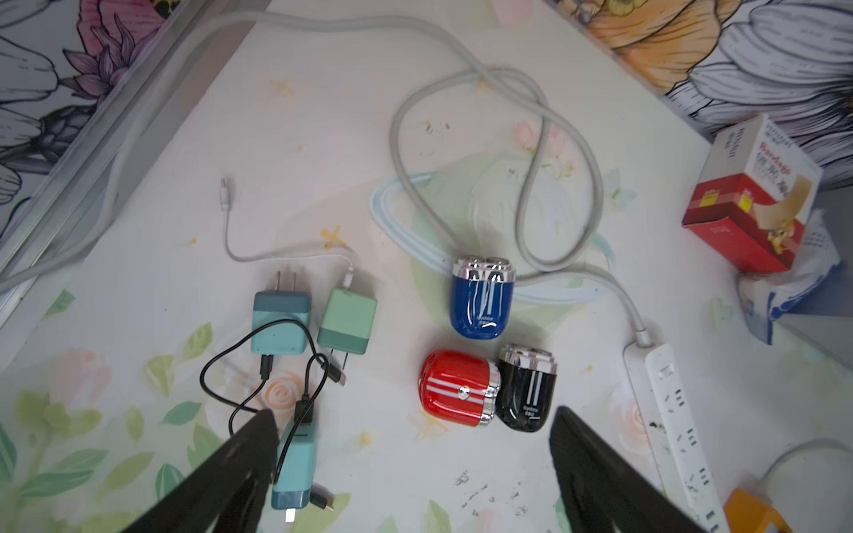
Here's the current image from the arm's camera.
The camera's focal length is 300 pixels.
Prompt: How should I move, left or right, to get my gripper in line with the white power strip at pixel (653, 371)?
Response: Pretty sure it's right.

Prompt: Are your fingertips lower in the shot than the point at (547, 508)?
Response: No.

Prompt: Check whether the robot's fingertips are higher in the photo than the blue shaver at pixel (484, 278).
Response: No.

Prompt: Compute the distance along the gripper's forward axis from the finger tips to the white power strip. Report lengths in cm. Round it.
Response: Still 16 centimeters.

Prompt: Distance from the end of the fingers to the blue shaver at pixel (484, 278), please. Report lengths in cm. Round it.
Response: Estimated at 18 centimeters.

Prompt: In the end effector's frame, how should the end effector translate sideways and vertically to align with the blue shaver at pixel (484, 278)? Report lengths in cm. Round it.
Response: To center the blue shaver at pixel (484, 278) on the tool axis, the gripper moves 6 centimeters to the right and 4 centimeters down.

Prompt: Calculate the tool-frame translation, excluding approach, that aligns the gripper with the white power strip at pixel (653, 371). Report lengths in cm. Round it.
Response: The gripper should go 24 centimeters to the right and 15 centimeters down.

